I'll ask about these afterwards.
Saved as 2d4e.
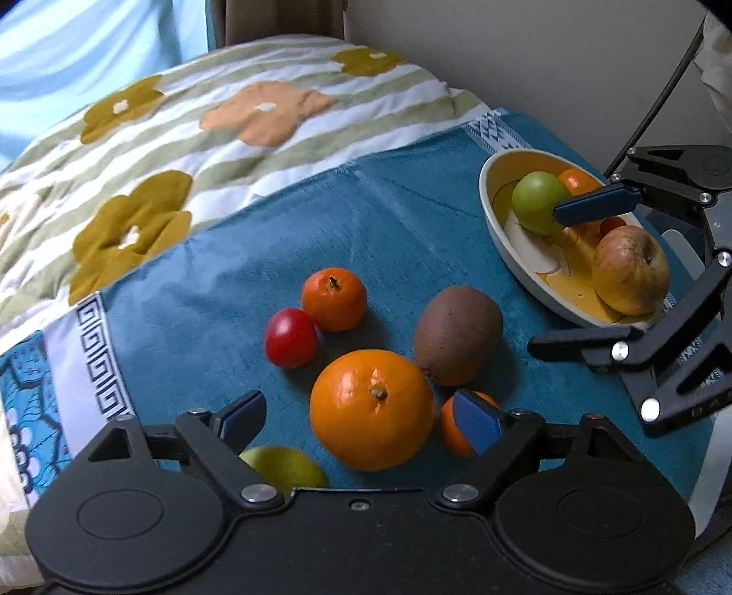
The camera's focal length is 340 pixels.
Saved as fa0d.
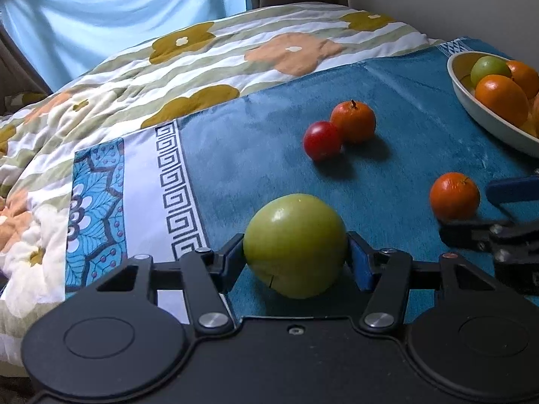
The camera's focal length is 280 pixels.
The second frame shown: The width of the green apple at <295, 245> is 2 inches.
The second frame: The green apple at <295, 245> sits 5 inches from the camera.
